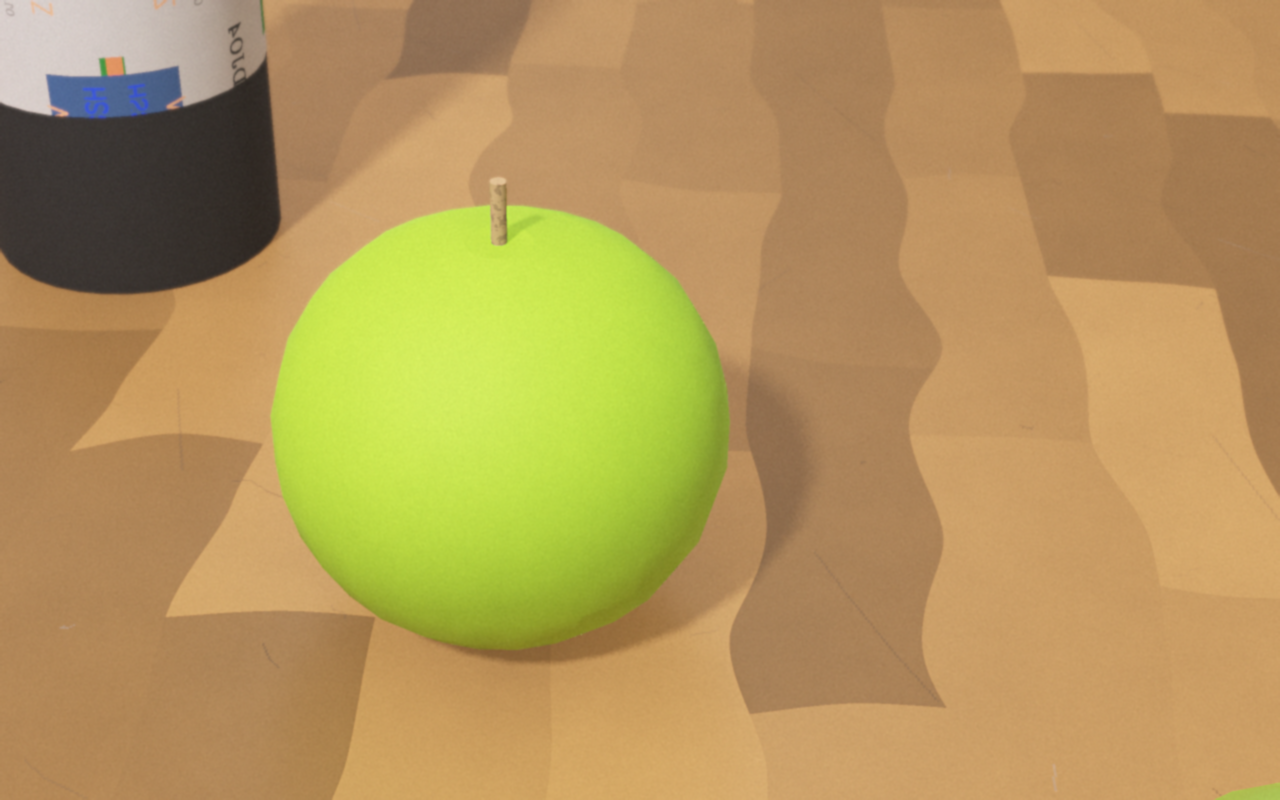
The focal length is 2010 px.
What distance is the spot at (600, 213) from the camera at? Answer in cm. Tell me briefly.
Maybe 44.4 cm.

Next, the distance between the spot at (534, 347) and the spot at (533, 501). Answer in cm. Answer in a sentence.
It's about 2.2 cm.

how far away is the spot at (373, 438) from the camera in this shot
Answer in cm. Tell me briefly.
Depth: 28.6 cm.

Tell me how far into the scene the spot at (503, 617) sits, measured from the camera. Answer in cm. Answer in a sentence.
The depth is 29.5 cm.

